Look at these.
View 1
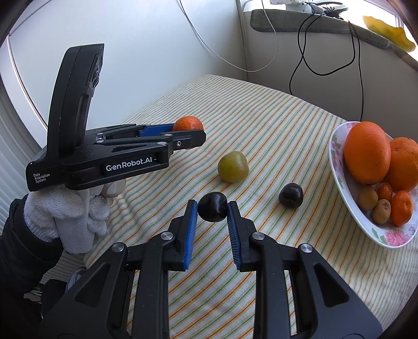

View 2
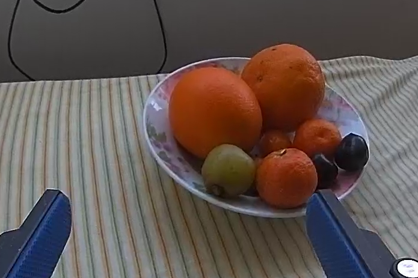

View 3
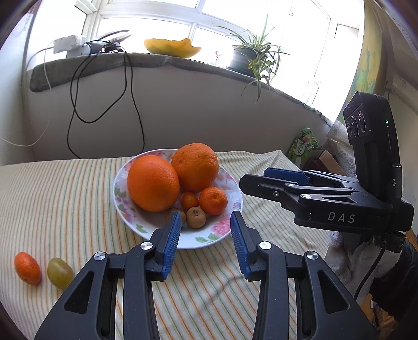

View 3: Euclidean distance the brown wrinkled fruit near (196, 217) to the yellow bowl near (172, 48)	17 inches
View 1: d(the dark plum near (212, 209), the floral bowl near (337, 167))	5 inches
